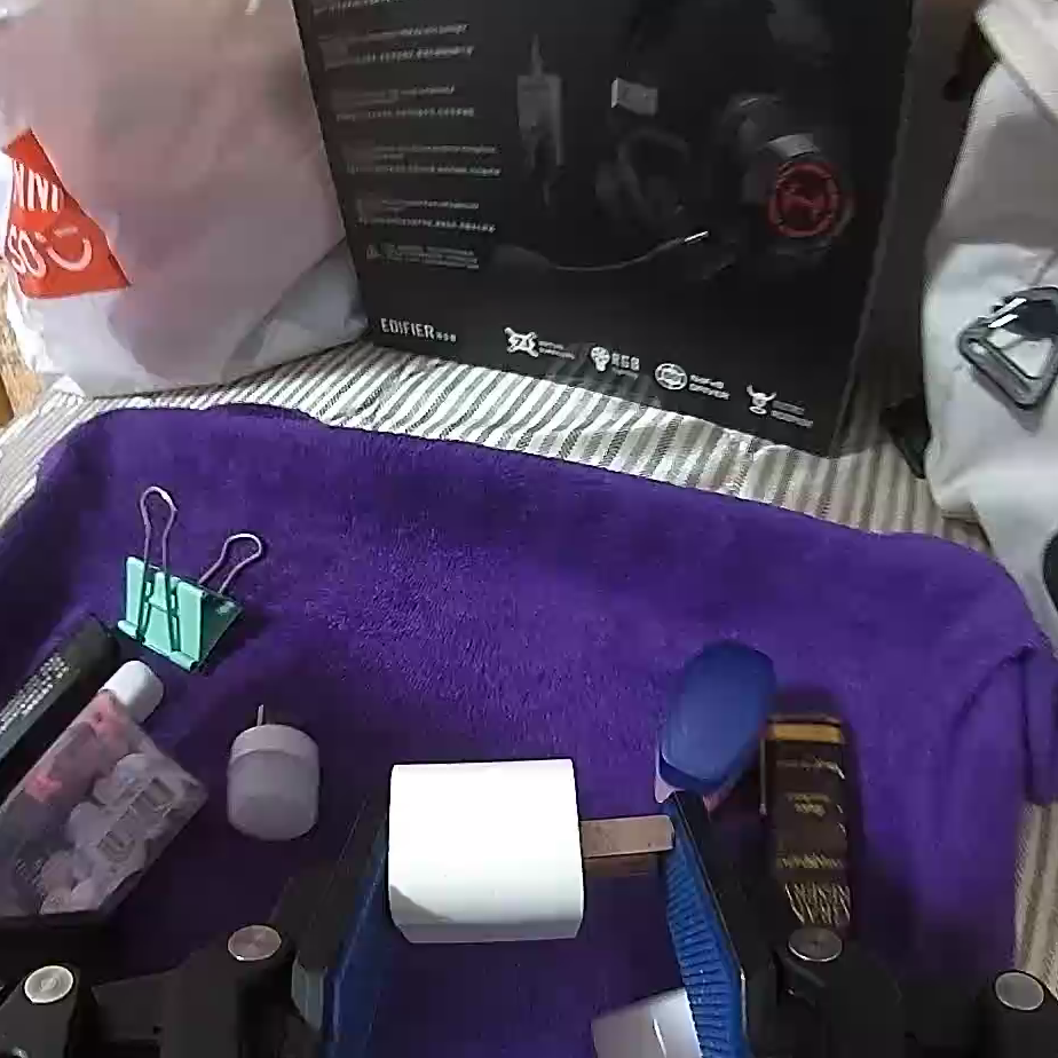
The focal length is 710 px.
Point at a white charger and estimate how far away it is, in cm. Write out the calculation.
Pixel: (482, 849)
Edge pixels: (388, 855), (580, 849)
Apparent size = √((580 − 388)² + (855 − 849)²) = 192 px
True size ≈ 2.8 cm
Distance = focal length × true size ÷ apparent size = 710 × 2.8 ÷ 192 = 10.4 cm
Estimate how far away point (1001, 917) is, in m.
0.115
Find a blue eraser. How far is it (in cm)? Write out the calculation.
Pixel: (716, 709)
Edge pixels: (665, 709), (759, 741)
Apparent size = √((759 − 665)² + (741 − 709)²) = 99 px
True size ≈ 2.2 cm
Distance = focal length × true size ÷ apparent size = 710 × 2.2 ÷ 99 = 15.8 cm
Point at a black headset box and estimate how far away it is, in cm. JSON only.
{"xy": [601, 137], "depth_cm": 18.3}
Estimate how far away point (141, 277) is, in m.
0.227
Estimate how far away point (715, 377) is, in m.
0.241
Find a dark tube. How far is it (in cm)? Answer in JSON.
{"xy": [805, 834], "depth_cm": 15.2}
